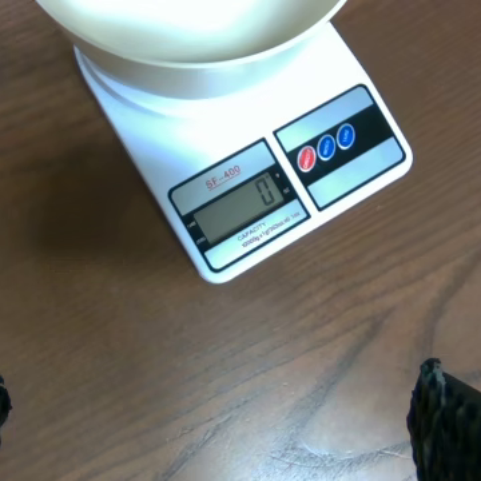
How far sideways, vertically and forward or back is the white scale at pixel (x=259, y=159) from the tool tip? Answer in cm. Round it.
Move 3 cm right, 0 cm up and 18 cm forward.
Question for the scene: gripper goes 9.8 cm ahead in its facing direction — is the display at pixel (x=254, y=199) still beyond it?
Yes.
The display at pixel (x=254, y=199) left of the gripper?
No.
